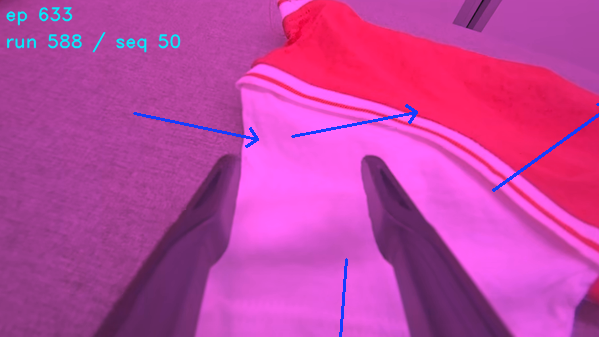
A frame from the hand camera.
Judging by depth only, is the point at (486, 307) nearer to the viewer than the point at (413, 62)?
yes

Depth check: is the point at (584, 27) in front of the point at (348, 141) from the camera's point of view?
no

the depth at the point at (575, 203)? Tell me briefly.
Roughly 0.120 metres.

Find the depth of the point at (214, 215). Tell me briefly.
About 0.081 metres.

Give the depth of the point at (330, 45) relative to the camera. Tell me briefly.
Close to 0.179 metres.

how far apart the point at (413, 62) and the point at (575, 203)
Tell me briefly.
They're about 0.101 metres apart.

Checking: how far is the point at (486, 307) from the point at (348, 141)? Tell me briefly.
Best guess: 0.086 metres.

